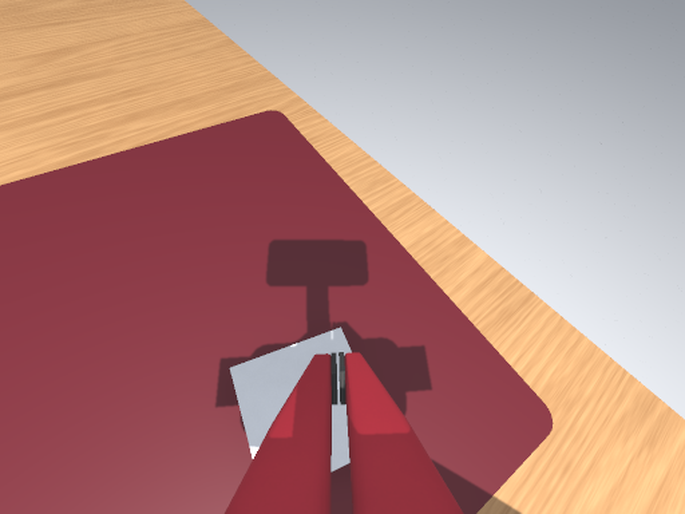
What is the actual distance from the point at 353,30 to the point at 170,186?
6.673 ft

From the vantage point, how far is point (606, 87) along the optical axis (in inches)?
74.36

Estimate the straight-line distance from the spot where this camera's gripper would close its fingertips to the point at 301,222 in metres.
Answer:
0.162

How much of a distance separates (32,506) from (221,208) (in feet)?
0.698

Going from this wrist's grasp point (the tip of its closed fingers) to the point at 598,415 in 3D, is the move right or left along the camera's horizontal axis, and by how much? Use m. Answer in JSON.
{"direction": "right", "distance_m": 0.176}

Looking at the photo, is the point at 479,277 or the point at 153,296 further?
the point at 479,277

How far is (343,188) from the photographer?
32.3 centimetres

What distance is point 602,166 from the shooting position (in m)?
1.479

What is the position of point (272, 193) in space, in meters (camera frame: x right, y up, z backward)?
(-0.063, 0.057, -0.309)

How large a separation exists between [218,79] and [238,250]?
245 millimetres

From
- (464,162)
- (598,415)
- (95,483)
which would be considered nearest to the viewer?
(95,483)

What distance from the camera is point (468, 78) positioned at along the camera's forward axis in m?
1.770

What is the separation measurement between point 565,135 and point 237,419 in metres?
1.869

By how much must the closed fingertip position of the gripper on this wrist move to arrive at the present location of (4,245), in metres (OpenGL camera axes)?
(-0.245, 0.058, -0.094)

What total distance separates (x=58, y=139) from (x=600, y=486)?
1.631 ft

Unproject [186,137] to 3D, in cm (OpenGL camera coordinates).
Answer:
(-15.3, 11.8, -33.7)

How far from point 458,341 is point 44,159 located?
0.378 metres

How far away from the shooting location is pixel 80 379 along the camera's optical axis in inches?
8.18

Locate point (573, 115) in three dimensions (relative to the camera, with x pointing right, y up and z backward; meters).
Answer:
(1.133, 0.693, -1.684)

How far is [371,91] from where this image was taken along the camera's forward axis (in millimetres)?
1595

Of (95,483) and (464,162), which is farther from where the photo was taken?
(464,162)

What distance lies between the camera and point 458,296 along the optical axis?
0.272 m

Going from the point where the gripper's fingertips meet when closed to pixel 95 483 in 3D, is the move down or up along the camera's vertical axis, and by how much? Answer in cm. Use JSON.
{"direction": "down", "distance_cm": 7.0}

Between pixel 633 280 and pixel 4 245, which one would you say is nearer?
pixel 4 245

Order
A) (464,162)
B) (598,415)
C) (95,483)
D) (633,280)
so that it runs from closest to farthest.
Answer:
(95,483) → (598,415) → (633,280) → (464,162)

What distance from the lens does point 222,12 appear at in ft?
6.089

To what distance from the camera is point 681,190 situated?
144.9cm
